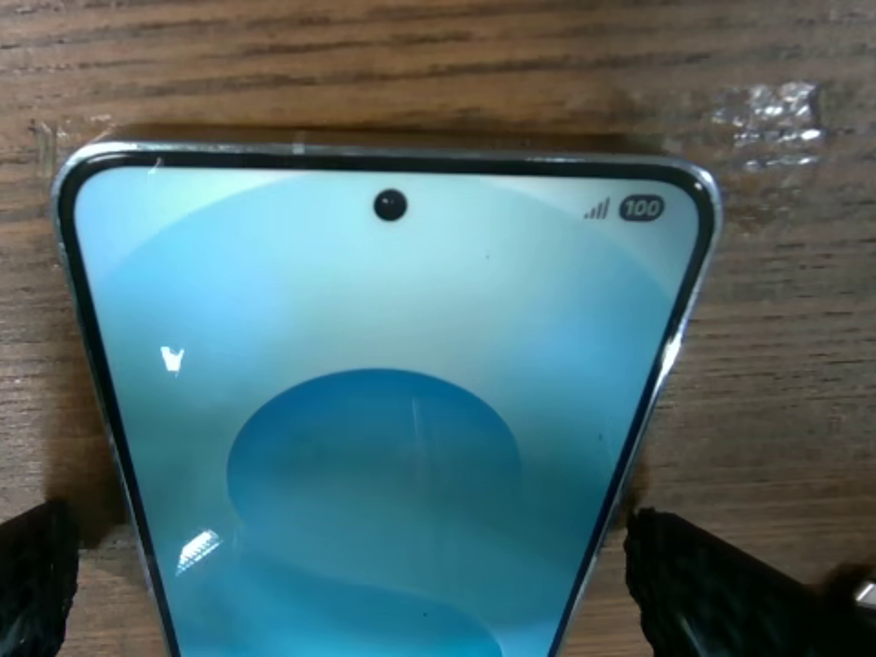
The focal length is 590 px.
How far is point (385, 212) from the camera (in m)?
0.06
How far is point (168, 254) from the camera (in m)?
0.06
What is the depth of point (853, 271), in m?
0.08
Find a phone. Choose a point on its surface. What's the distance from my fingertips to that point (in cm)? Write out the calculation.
Where the fingertips would meet: pixel (358, 539), depth ≈ 9.5 cm
Phone: pixel (385, 316), depth ≈ 6.9 cm
Ahead = object depth - fingertip depth = 6.9 - 9.5 = -2.6 cm
Right of the fingertips ≈ 0.3 cm
Down from the fingertips ≈ -3.5 cm
Total distance = √(ahead² + right² + down²) = √((-2.6)² + 0.3² + (-3.5)²) = 4.4 cm
